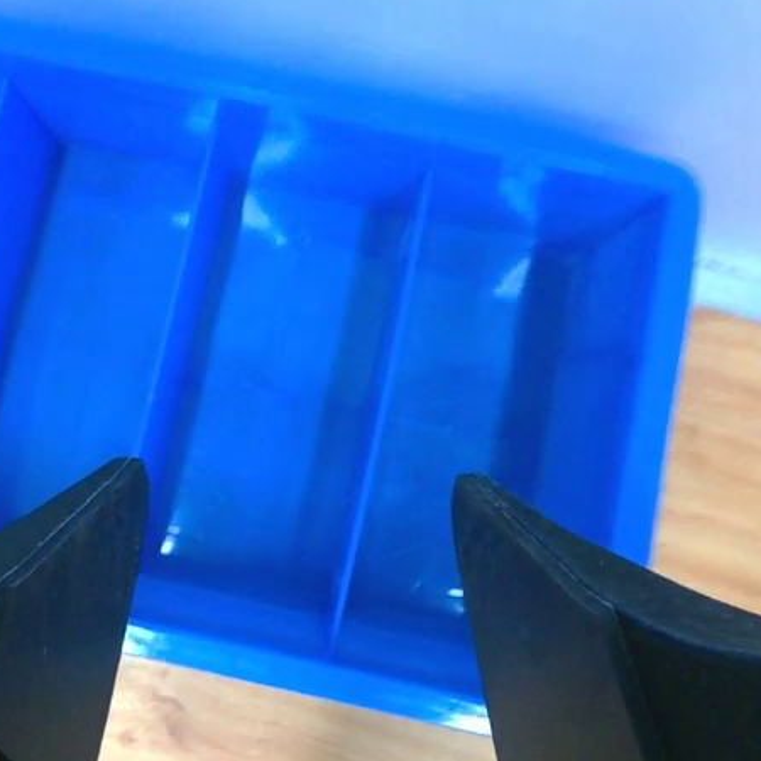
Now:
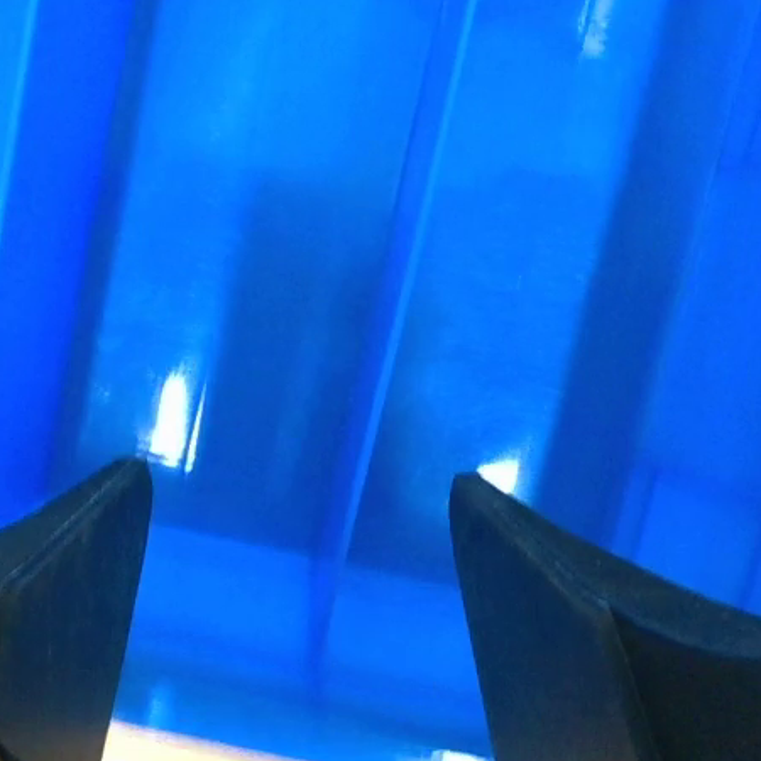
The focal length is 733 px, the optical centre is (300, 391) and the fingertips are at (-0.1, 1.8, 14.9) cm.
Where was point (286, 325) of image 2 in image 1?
[300, 459]
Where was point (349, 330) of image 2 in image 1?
[339, 464]
